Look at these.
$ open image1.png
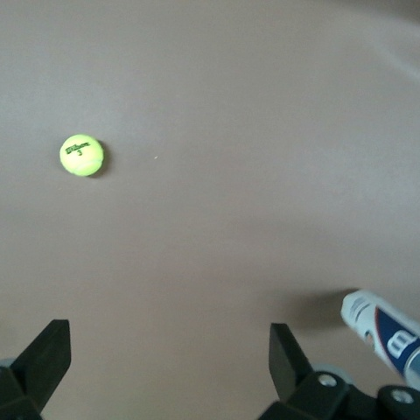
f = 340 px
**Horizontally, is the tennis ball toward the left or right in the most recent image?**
left

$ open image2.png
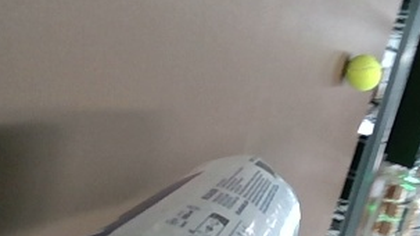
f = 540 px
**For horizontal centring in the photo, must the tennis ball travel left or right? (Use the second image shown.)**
left

